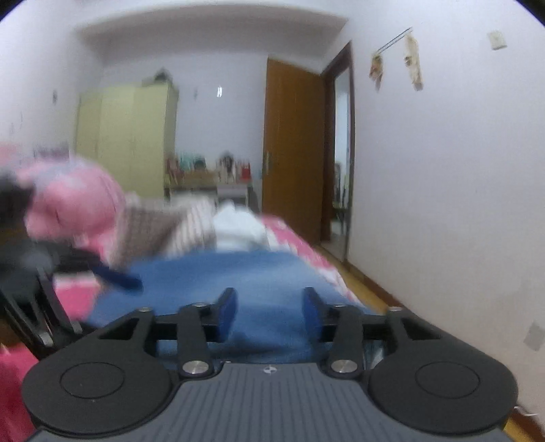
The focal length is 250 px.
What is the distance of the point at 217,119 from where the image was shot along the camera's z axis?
2458 millimetres

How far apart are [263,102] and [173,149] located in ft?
3.541

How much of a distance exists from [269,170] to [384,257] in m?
1.356

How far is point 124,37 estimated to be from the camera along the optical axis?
2028 millimetres

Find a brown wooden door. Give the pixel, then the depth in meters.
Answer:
[293,153], 2.480 meters

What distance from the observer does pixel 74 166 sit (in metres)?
0.929

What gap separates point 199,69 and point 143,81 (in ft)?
2.091

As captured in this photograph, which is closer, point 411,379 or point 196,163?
point 411,379

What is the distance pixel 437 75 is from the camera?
2.855 feet

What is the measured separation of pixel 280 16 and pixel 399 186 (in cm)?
237.3

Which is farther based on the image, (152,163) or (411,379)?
(152,163)

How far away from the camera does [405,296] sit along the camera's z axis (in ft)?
4.174

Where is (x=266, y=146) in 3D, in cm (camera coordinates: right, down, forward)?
(-4.7, -81.3, 230.3)

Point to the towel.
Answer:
(245, 282)

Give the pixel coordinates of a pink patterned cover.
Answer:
(307,252)

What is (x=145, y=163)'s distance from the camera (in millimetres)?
2115

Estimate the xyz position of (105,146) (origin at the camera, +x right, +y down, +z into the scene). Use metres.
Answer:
(-1.593, -0.823, 1.943)

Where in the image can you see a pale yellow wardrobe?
(126, 136)

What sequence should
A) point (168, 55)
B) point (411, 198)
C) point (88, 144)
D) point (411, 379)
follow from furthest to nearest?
point (168, 55)
point (88, 144)
point (411, 198)
point (411, 379)

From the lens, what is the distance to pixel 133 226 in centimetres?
34.0

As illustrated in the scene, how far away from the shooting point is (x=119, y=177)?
204.8 cm
